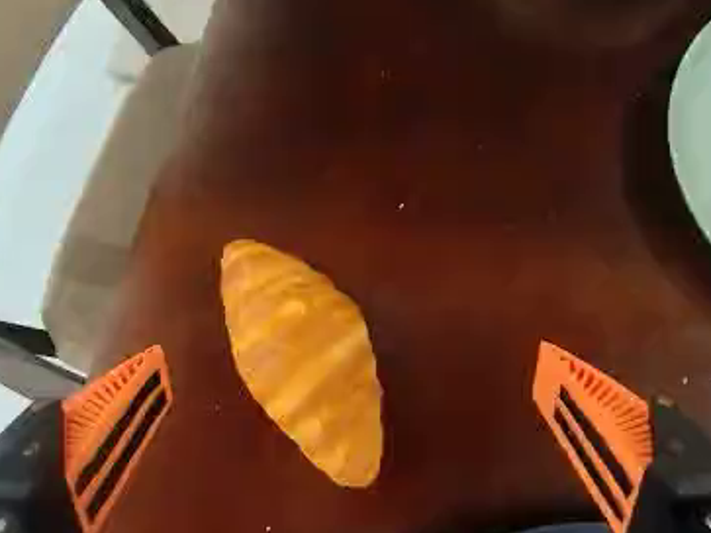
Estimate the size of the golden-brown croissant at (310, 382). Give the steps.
True size ~ 12.1 cm
Edges: (275, 248), (337, 483)
Size in the image = sqrt((337 - 275)**2 + (483 - 248)**2) = 243 px
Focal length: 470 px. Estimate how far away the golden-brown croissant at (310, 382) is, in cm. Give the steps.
Depth = focal length * true size / size in the image = 470 * 12.1 / 243 = 23.4 cm
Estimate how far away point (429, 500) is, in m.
0.237
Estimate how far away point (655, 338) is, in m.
0.254
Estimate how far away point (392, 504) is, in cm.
23.7
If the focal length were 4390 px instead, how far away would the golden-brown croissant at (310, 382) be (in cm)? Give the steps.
Depth = focal length * true size / size in the image = 4390 * 12.1 / 243 = 218.6 cm
